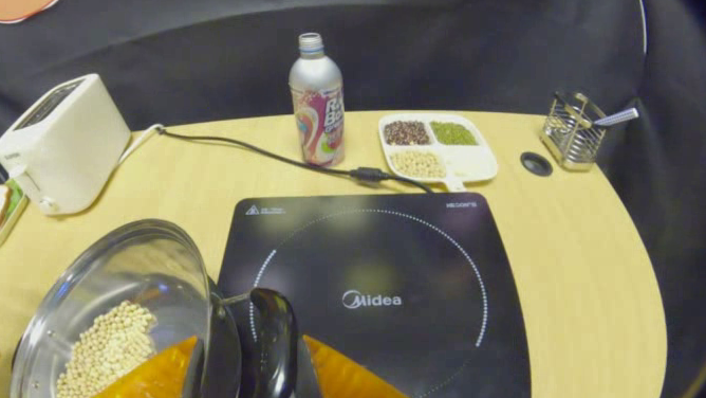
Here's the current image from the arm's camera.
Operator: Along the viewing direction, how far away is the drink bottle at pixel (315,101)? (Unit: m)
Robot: 0.391 meters
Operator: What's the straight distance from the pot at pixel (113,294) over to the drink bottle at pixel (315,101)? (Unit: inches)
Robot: 12.7 inches
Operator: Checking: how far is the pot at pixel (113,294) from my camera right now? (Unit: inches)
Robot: 8.8 inches
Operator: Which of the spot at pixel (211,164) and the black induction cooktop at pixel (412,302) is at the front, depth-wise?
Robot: the black induction cooktop at pixel (412,302)
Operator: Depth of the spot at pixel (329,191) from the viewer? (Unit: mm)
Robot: 439 millimeters
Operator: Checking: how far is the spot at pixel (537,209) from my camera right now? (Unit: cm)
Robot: 40.3 centimeters
